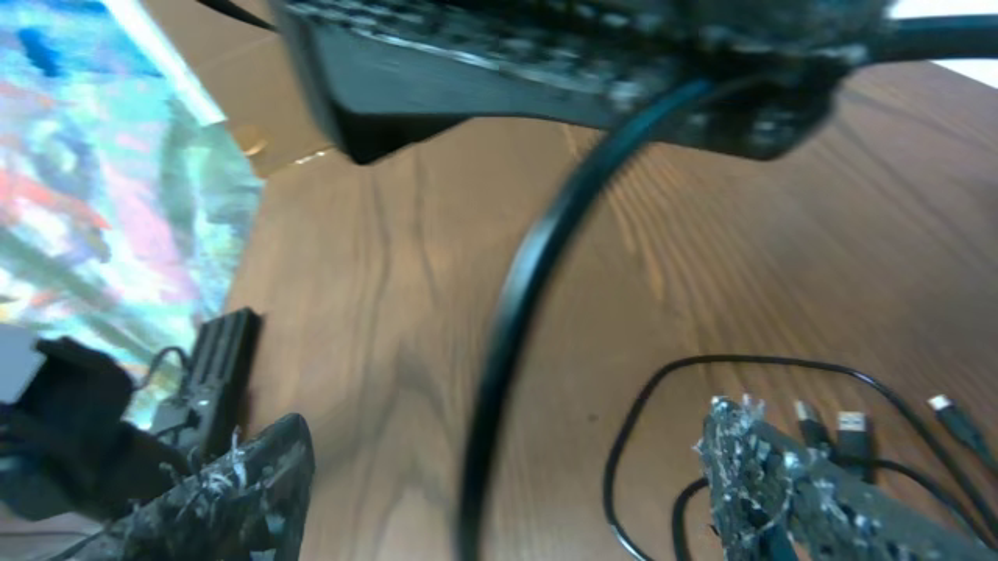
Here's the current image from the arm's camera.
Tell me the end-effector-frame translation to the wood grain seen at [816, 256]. 24.2 centimeters right / 7.2 centimeters down / 28.4 centimeters forward
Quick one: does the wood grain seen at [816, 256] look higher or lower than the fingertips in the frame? Higher
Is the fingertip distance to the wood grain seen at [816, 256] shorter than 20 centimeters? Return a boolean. False
